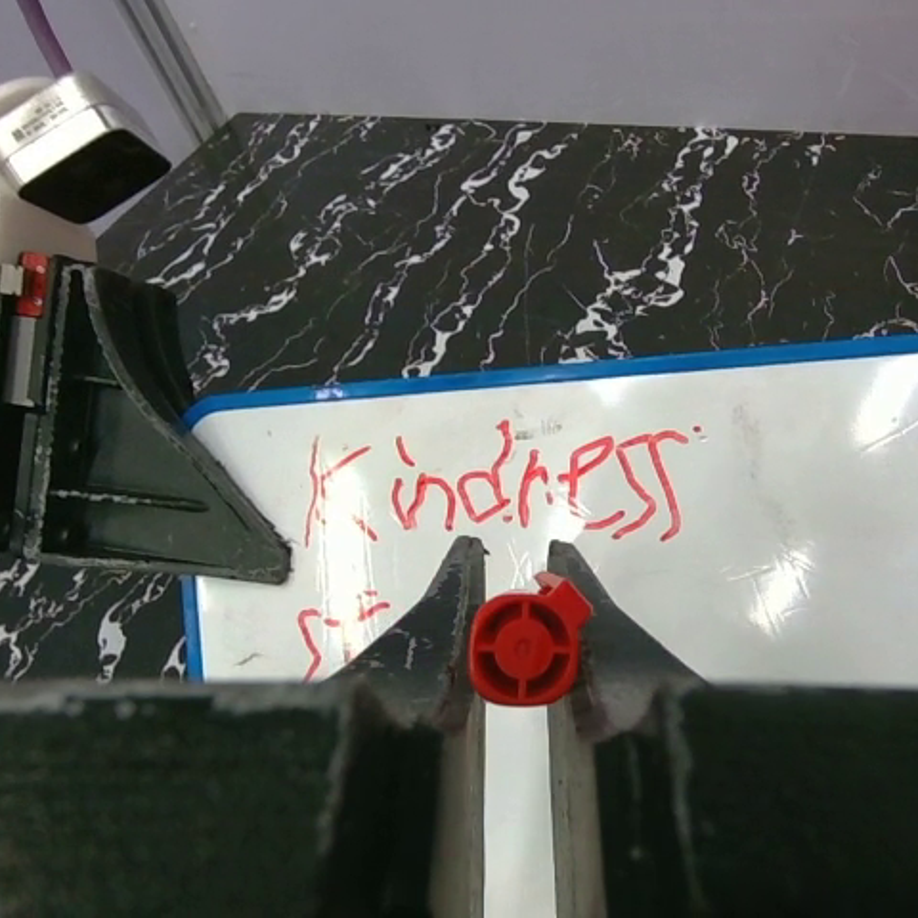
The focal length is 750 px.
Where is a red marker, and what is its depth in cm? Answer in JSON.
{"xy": [528, 647], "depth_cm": 9.0}
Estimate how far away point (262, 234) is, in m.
0.623
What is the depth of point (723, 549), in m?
0.235
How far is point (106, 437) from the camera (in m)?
0.253
